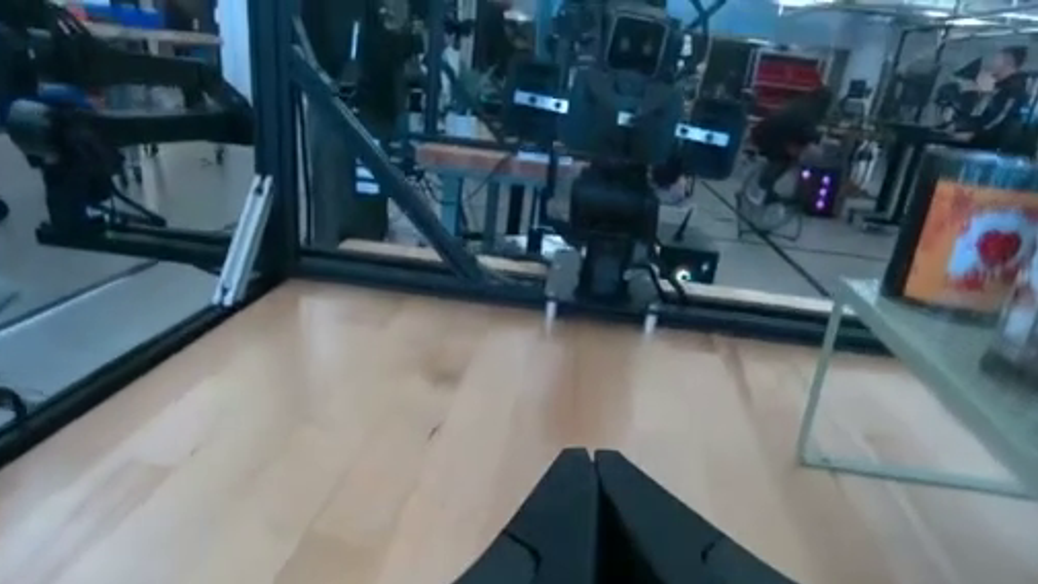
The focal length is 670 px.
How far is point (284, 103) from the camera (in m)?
0.69
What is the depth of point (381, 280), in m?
0.74
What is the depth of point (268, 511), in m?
0.37
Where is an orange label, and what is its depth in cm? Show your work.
Location: (981, 219)
Edge pixels: (957, 306), (994, 188)
Apparent size = sqrt((994 - 957)**2 + (306 - 188)**2) = 124 px
Actual size ~ 6.5 cm
Depth = focal length * actual size / apparent size = 670 * 6.5 / 124 = 35.1 cm
